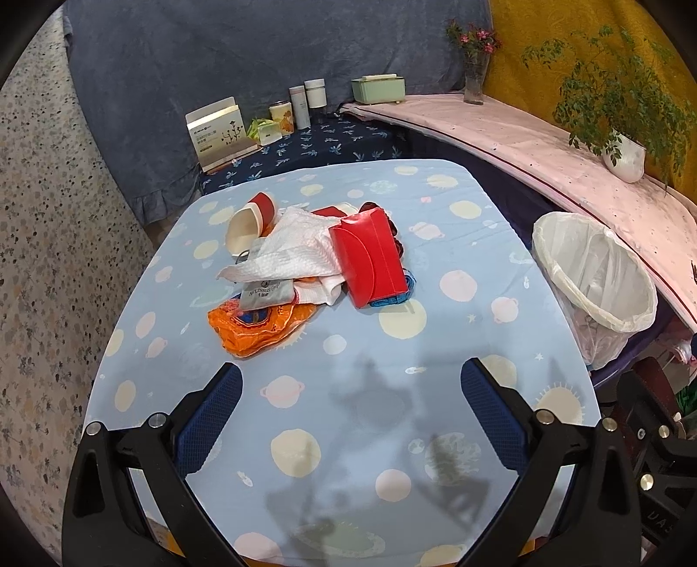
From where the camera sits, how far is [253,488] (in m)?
0.18

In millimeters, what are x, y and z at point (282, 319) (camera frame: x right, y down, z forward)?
(-72, 39, 278)

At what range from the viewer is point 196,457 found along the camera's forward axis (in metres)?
0.06

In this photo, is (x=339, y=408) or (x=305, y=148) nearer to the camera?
(x=339, y=408)

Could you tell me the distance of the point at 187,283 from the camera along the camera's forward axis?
1.219ft

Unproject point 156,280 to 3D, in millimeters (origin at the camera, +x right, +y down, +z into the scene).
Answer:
(-350, -5, 394)

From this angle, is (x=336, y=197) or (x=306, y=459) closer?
(x=306, y=459)

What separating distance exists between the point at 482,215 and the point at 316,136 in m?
0.72

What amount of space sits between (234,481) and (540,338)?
34.7 centimetres

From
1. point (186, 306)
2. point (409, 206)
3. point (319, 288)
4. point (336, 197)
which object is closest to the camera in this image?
point (319, 288)

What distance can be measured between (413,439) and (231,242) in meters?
0.33

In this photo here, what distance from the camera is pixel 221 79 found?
27.20 inches

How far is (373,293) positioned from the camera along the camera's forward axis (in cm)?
27.3

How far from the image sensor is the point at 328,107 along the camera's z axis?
0.97 meters

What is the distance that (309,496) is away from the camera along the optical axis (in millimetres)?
173

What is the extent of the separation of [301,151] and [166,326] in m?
0.66

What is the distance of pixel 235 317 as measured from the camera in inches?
11.83
